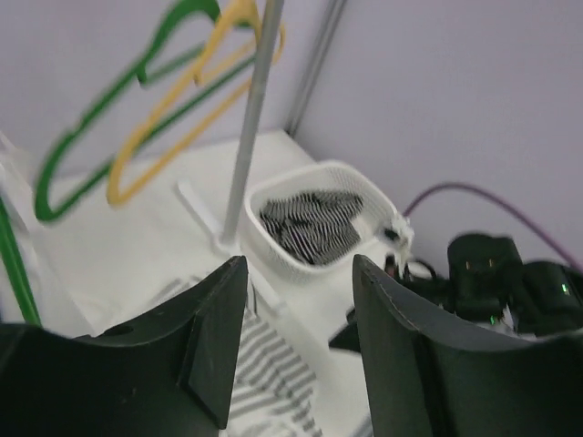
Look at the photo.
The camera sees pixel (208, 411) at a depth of 92 millimetres.
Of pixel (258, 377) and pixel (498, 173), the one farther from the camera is pixel (498, 173).
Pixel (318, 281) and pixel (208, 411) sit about 666 millimetres from each other.
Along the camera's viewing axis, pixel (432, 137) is 811 millimetres out.
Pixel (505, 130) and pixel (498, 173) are 87 millimetres apart.
